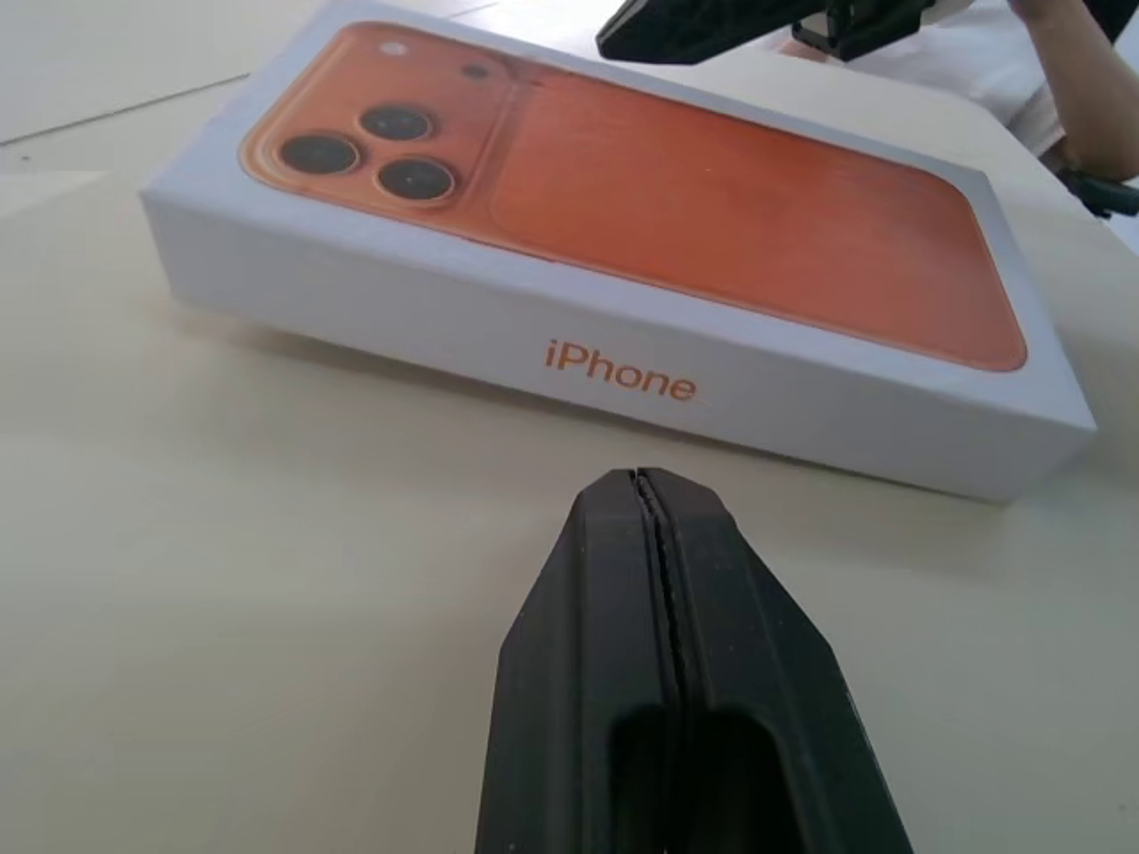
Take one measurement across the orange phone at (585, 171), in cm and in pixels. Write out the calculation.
Real size ~ 15.8 cm
Edge pixels: (285, 94), (999, 278)
Apparent size = sqrt((999 - 285)**2 + (278 - 94)**2) = 737 px
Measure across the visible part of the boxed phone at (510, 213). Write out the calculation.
Real size ~ 17.3 cm
Edge pixels: (201, 133), (1062, 356)
Apparent size = sqrt((1062 - 201)**2 + (356 - 133)**2) = 889 px
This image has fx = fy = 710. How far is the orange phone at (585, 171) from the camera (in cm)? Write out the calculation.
Depth = focal length * real size / apparent size = 710 * 15.8 / 737 = 15.2 cm
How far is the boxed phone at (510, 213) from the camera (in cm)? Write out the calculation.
Depth = focal length * real size / apparent size = 710 * 17.3 / 889 = 13.8 cm
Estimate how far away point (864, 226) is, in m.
0.16
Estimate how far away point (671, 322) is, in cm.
11.6
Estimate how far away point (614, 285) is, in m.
0.12
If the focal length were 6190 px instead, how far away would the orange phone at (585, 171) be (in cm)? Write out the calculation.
Depth = focal length * real size / apparent size = 6190 * 15.8 / 737 = 132.7 cm
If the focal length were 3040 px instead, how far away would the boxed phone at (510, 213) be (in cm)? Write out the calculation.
Depth = focal length * real size / apparent size = 3040 * 17.3 / 889 = 59.2 cm
